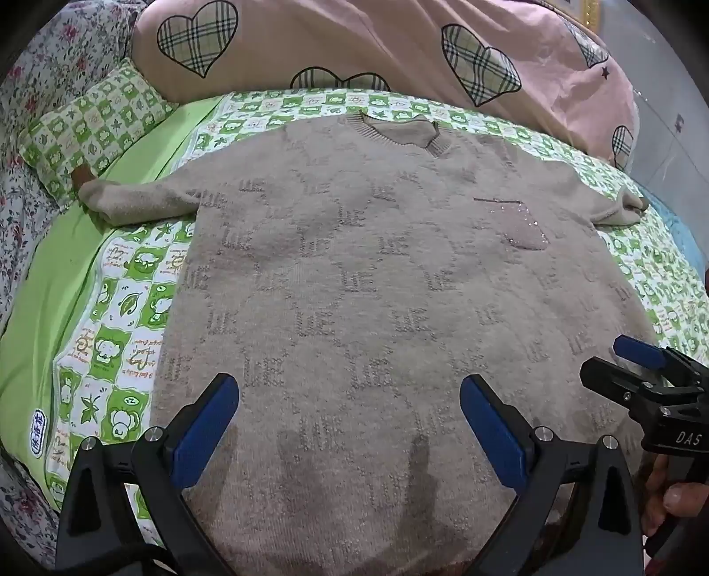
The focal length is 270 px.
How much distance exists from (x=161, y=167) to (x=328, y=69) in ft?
1.226

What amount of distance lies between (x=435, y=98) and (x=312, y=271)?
52.2 centimetres

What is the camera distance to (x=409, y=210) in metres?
0.258

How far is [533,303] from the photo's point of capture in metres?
0.208

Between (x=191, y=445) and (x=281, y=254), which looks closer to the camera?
(x=191, y=445)

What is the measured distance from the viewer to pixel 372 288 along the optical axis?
205mm

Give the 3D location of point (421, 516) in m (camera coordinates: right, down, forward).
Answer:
(0.039, 0.119, 0.111)

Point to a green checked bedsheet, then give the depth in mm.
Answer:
(119, 301), 186 mm

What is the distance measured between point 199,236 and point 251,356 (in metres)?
0.123

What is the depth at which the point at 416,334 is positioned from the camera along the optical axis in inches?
7.17

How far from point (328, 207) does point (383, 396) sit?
0.578 feet

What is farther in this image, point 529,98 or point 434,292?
point 529,98

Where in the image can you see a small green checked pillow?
(89, 129)

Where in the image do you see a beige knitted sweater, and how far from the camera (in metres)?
[354,283], 0.207 metres

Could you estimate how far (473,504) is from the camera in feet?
0.369

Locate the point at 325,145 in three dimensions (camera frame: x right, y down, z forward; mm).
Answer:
(-30, -201, 320)

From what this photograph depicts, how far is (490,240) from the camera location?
25.0 cm

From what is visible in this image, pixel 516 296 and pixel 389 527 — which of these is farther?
pixel 516 296

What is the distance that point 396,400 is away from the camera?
15.2cm

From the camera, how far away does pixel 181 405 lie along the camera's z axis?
0.459ft
